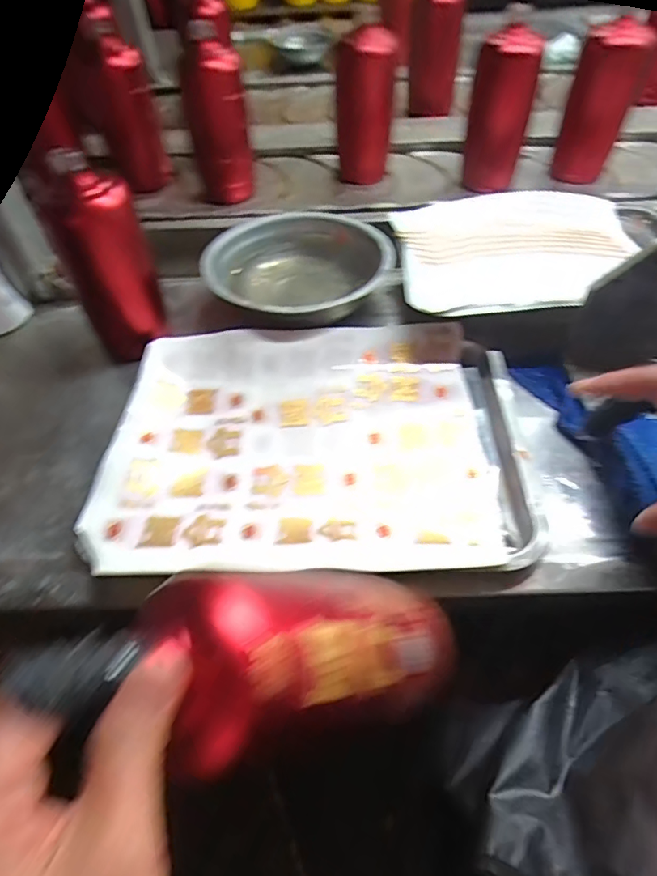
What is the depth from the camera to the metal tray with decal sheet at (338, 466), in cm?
42.7
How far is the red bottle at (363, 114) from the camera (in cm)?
70.8
